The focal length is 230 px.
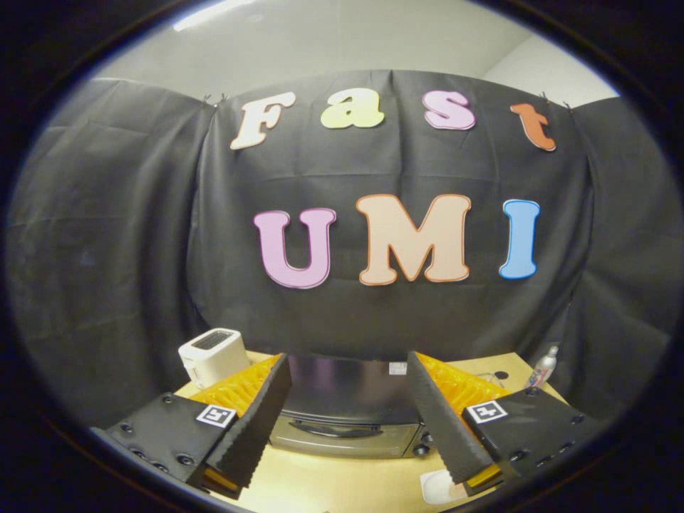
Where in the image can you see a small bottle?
[543, 368]

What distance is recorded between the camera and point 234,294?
0.836 m

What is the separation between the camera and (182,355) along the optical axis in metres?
0.475

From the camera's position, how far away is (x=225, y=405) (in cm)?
7.3

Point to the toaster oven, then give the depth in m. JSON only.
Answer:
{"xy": [347, 410], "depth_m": 0.305}

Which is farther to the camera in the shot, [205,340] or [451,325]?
[451,325]

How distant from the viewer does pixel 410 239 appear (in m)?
0.673

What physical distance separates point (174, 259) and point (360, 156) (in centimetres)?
87.1

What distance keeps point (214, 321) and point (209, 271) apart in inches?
10.08

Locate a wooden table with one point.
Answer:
[333, 484]

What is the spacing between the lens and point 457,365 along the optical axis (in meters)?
0.667

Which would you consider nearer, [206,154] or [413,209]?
[413,209]

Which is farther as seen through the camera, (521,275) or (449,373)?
(521,275)

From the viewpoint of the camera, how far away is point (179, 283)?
32.95 inches

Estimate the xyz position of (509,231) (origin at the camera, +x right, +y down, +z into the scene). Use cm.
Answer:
(54.7, -10.2, 61.8)

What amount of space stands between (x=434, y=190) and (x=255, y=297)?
0.746 meters

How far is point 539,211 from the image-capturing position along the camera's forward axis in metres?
0.583

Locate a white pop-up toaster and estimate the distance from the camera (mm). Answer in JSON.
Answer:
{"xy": [213, 356], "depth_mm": 499}

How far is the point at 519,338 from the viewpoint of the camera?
2.116ft

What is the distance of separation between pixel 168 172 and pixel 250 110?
0.468 meters

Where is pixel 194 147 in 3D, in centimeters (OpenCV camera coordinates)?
(-69.2, -58.6, 80.8)
